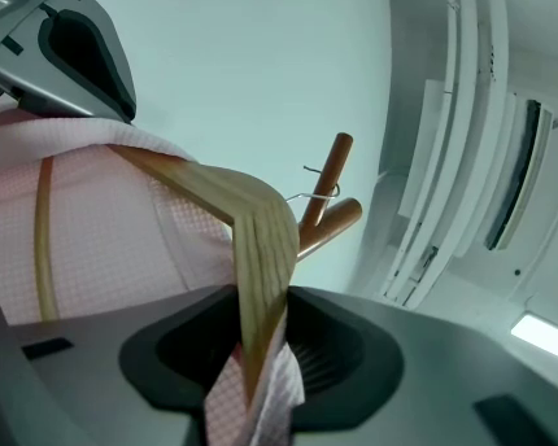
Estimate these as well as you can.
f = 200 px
Q1. Compute the depth of pixel (274,69) in camera coordinates. Measure in inches.
A1. 11.3

Q2. Does the gap between the lens and pixel (248,114) exceed 30 inches? Yes or no?
A2. no

Q3. Report the depth value at pixel (400,52). Measure in inches.
A3. 23.2

